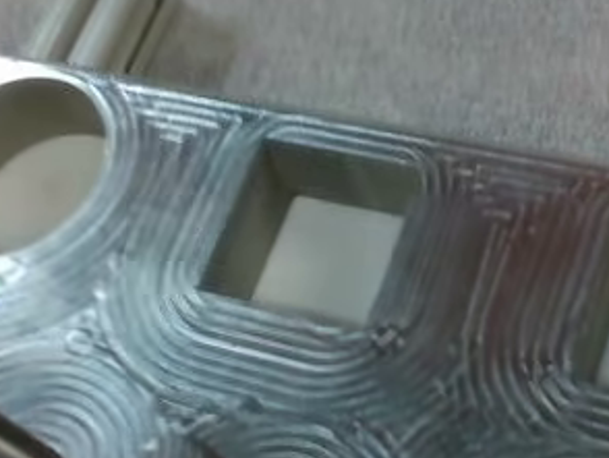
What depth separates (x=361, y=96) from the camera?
36.2cm

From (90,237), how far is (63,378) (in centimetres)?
3.5

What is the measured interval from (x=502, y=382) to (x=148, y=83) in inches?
4.65

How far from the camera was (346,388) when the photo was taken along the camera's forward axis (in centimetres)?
25.5

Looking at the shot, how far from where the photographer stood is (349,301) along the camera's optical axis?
0.279 meters

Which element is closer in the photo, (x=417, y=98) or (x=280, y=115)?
(x=280, y=115)

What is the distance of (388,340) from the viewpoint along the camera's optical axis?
0.845ft

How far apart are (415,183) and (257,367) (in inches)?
2.13

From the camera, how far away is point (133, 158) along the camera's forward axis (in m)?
0.299

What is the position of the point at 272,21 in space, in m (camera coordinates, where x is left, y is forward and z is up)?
(0.009, 0.385, 0.062)

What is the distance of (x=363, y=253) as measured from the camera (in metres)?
0.290

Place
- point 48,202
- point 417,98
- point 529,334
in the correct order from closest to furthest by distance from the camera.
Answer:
point 529,334, point 48,202, point 417,98

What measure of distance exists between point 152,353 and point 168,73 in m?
0.134

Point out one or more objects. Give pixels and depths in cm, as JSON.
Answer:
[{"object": "fixture", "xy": [413, 398], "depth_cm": 25.0}]

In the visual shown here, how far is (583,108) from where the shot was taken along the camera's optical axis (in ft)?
1.112

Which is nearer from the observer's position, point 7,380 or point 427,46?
point 7,380

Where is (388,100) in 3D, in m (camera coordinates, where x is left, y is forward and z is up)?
(-0.024, 0.359, 0.036)

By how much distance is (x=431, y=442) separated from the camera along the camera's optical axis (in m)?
0.244
